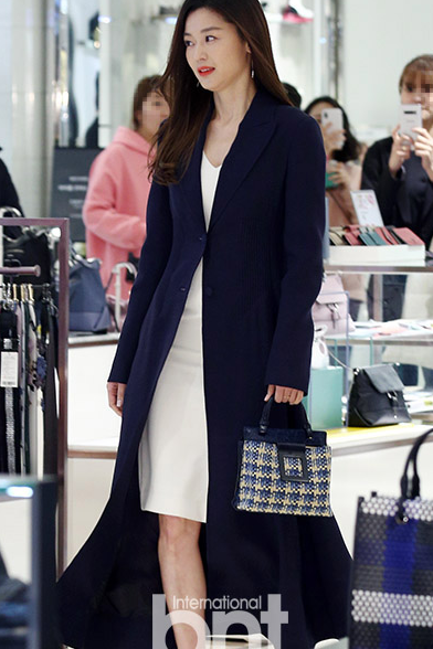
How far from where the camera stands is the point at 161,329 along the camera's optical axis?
5649mm

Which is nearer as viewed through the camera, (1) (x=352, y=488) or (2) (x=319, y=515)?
(2) (x=319, y=515)

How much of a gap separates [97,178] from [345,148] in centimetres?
124

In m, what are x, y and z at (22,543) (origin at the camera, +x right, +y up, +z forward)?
(-0.22, -0.25, 2.77)

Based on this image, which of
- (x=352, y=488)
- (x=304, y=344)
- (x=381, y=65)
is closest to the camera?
(x=304, y=344)

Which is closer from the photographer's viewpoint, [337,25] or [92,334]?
[92,334]

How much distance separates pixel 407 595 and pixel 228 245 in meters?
2.14

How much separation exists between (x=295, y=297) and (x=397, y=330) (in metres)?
2.73

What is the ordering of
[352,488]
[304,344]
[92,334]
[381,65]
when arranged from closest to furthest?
[304,344] → [352,488] → [92,334] → [381,65]

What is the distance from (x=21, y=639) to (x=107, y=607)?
10.9 feet

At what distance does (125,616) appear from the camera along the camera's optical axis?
6043 millimetres

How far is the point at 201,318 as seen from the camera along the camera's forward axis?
5655mm

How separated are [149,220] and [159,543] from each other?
0.79 meters

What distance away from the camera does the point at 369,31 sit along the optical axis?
56.1ft

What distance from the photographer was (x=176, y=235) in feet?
18.9

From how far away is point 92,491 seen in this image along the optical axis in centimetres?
740

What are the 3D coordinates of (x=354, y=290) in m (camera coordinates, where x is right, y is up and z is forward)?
(0.46, 0.11, 8.04)

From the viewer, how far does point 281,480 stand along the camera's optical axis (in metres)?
5.48

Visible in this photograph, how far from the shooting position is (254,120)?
5677mm

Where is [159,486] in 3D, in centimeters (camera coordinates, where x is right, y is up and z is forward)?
(-13, -38, 574)

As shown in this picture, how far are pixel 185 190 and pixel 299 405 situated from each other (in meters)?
0.57

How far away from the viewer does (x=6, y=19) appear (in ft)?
51.1

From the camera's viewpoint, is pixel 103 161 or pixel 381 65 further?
pixel 381 65
